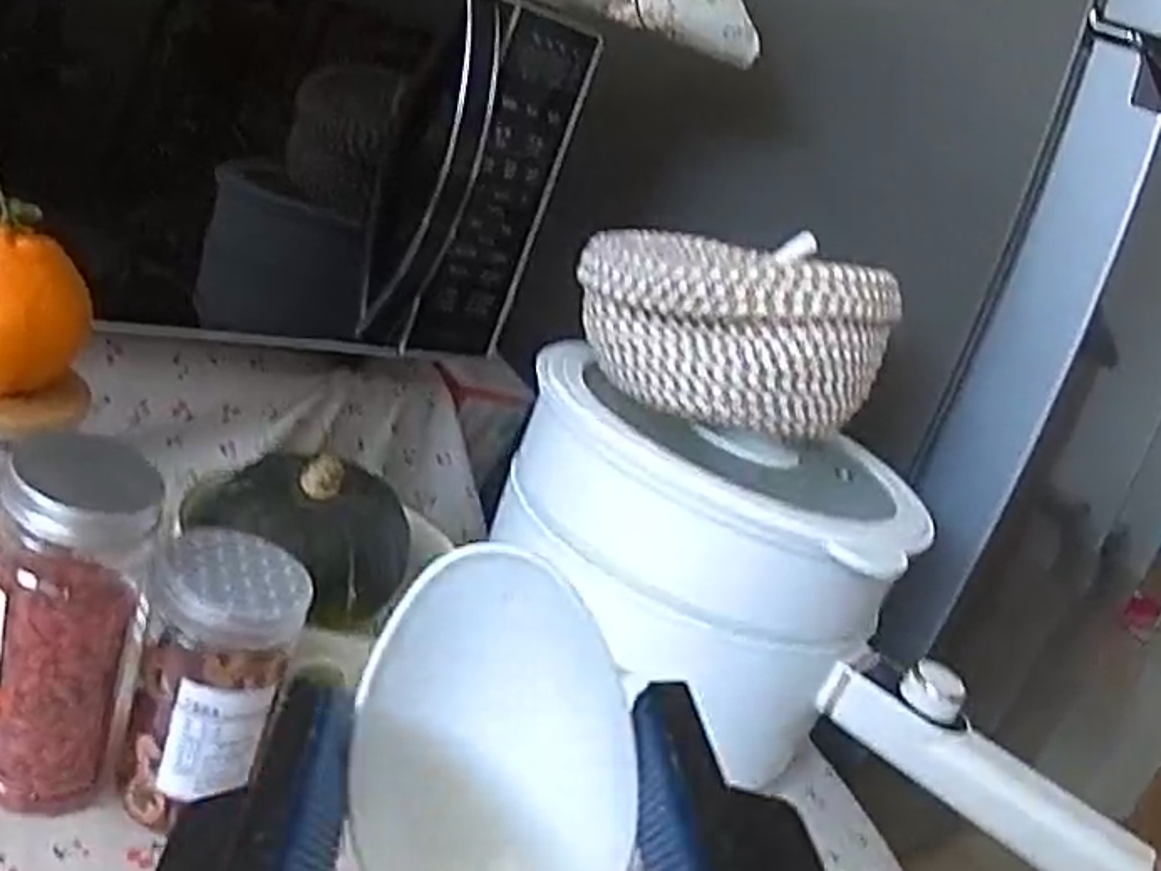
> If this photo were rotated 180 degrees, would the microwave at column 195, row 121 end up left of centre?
No
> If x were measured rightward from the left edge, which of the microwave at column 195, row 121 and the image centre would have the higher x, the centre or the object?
The centre
